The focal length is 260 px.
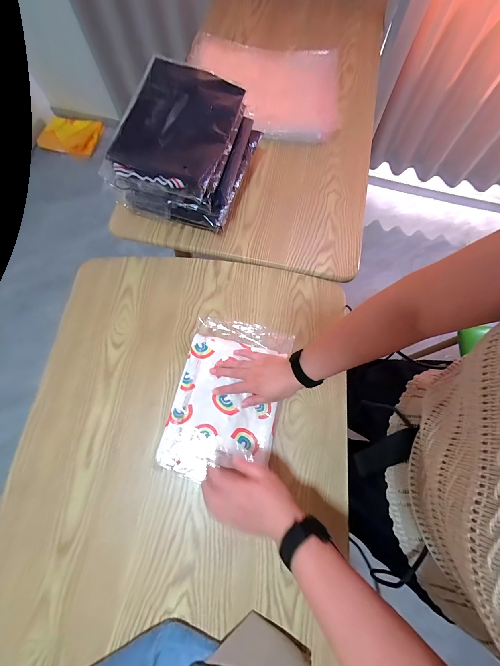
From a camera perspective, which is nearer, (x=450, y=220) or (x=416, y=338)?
(x=416, y=338)

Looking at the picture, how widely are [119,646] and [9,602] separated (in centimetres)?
18.7

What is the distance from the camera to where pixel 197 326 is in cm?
54.6

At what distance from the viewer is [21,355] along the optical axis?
124.8 centimetres

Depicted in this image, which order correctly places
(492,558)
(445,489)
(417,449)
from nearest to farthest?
(492,558), (445,489), (417,449)

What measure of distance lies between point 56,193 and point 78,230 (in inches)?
6.70

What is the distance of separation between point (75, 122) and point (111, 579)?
7.589 ft

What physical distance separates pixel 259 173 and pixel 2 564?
90.6 cm

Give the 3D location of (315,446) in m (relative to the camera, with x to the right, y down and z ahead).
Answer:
(0.123, 0.213, 0.498)

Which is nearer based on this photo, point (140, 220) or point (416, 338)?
point (416, 338)

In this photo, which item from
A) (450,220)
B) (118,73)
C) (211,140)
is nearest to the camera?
(211,140)

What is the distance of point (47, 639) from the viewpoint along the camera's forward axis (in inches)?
15.62

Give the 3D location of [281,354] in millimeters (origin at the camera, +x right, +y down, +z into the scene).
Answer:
(63, 42, 532)

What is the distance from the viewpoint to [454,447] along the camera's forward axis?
0.23 meters

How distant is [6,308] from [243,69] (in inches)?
53.90

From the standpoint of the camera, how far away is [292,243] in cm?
62.1

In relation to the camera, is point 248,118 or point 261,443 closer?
point 261,443

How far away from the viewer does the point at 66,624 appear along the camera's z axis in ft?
1.31

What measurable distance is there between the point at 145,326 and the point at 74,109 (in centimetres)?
193.9

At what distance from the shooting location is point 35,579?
0.42m

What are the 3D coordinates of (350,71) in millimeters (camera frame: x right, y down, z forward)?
(329, -853, 862)

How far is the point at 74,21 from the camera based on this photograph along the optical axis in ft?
3.59

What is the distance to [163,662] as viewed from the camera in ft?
1.25
